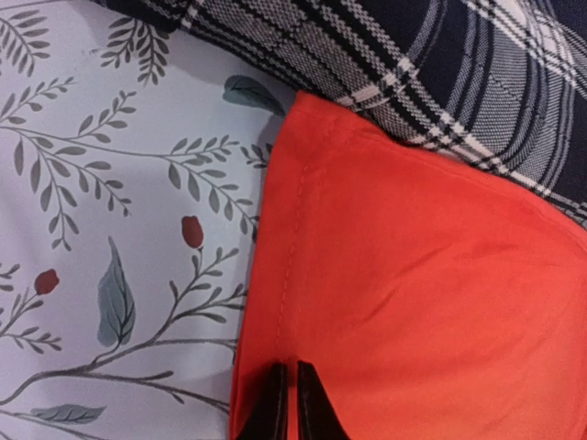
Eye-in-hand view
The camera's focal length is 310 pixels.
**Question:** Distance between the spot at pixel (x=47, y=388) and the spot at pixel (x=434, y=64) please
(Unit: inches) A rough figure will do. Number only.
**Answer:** 6

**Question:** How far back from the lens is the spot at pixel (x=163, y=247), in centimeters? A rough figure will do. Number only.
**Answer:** 9

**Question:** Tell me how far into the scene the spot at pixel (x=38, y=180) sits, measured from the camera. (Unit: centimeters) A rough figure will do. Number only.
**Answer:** 7

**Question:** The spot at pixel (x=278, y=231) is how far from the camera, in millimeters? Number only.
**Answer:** 92

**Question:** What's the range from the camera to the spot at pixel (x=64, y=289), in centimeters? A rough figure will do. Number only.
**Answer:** 8

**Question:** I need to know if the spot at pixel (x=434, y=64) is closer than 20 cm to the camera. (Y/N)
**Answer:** Y

